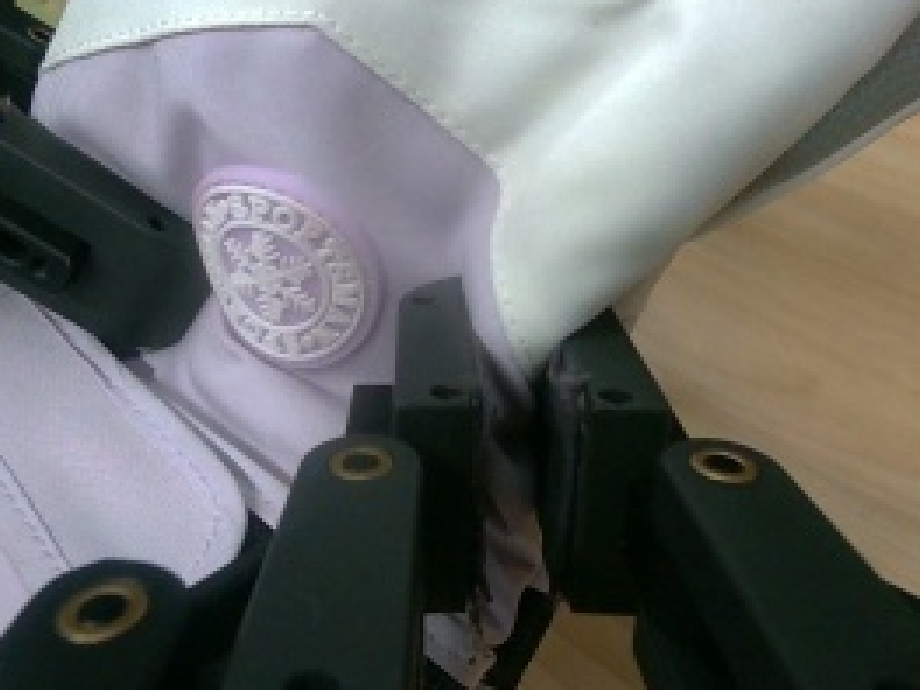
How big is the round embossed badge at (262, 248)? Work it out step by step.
Real size ≈ 2.7 cm
Endpoints: (201, 187), (354, 340)
Apparent size = √((354 - 201)² + (340 - 187)²) = 216 px
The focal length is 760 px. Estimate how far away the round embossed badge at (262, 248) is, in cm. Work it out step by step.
Depth = focal length × real size / apparent size = 760 × 2.7 / 216 = 9.5 cm
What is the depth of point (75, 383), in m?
0.104
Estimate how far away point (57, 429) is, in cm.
10.0
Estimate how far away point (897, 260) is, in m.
0.250
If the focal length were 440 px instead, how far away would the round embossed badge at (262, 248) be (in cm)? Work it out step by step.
Depth = focal length × real size / apparent size = 440 × 2.7 / 216 = 5.5 cm
